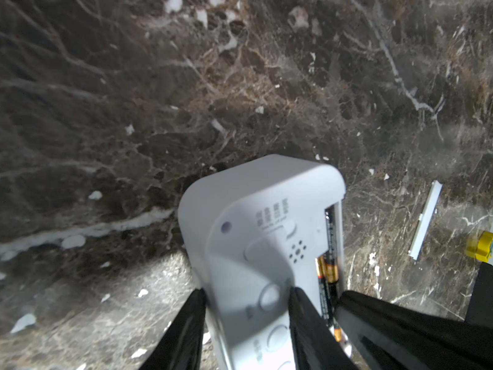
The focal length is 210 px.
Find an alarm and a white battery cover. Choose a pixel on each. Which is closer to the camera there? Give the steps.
Alarm: at (257, 208), depth ≈ 7.8 cm
White battery cover: at (426, 220), depth ≈ 26.6 cm
Compare the depths: 7.8 < 26.6
Answer: alarm
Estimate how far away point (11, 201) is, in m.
0.079
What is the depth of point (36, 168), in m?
0.081
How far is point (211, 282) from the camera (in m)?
0.074
